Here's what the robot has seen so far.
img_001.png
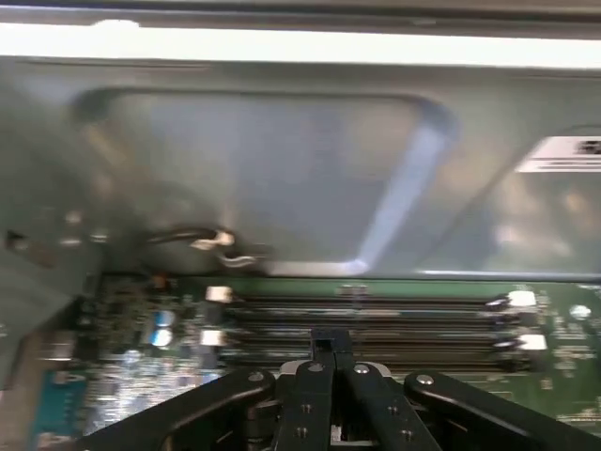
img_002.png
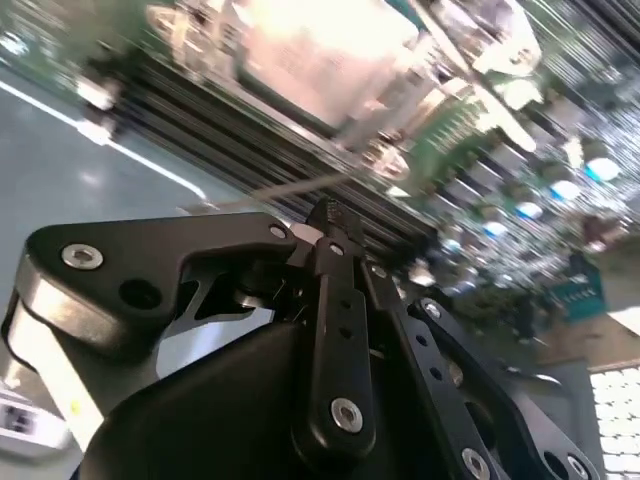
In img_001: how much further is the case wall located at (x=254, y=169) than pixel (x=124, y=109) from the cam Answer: 0.026 m
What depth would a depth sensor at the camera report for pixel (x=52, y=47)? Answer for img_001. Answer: 0.060 m
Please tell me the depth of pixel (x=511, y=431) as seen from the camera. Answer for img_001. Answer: 0.083 m
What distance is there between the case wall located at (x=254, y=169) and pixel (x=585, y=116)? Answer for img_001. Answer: 0.084 m
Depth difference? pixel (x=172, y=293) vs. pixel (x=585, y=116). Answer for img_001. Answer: 0.107 m
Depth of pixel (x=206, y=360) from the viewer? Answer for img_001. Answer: 0.165 m
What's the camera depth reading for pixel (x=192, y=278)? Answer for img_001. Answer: 0.195 m
